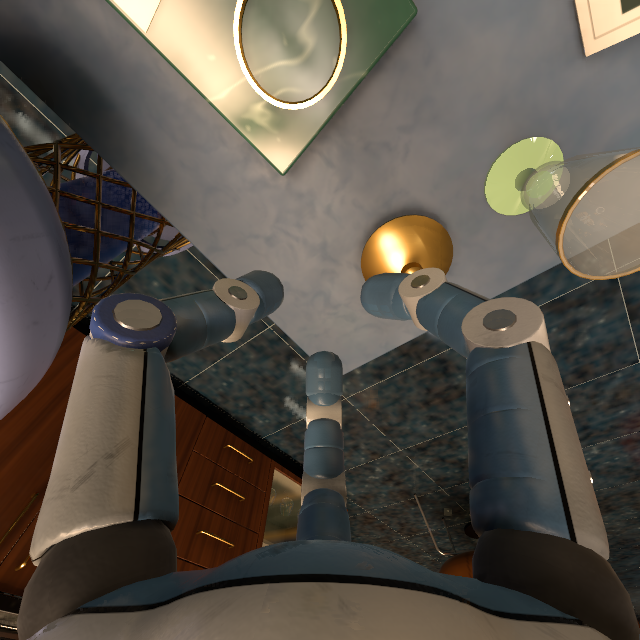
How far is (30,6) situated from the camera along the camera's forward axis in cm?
23.0

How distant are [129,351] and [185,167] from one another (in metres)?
0.29

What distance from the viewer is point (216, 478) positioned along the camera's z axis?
1.46 meters

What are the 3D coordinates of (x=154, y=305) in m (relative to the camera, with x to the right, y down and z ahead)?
(-0.043, -0.004, 0.078)

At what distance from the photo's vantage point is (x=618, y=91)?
248mm

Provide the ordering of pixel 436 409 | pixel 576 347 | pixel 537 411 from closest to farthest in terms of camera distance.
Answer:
pixel 537 411 < pixel 576 347 < pixel 436 409

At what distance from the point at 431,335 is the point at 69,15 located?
4.501ft

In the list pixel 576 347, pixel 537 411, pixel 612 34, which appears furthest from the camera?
pixel 576 347

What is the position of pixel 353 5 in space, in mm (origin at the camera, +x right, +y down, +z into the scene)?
(23, -219, 210)

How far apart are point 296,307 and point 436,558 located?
3.63 meters

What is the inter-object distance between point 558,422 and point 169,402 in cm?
7.5

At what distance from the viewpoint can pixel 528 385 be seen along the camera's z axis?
0.06 meters

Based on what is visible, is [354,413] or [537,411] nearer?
[537,411]

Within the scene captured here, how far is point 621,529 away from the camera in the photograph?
2.43 metres

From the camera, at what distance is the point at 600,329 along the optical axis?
1323 millimetres

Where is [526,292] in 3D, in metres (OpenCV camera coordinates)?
(0.842, -0.112, 1.231)

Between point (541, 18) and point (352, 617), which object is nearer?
point (352, 617)

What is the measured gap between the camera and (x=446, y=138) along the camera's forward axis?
0.27 meters

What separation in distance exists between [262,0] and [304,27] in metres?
0.03

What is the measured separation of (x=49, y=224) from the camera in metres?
0.19

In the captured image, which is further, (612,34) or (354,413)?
(354,413)

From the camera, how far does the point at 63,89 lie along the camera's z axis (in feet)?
0.85

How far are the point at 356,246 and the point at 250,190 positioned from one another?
0.12 metres
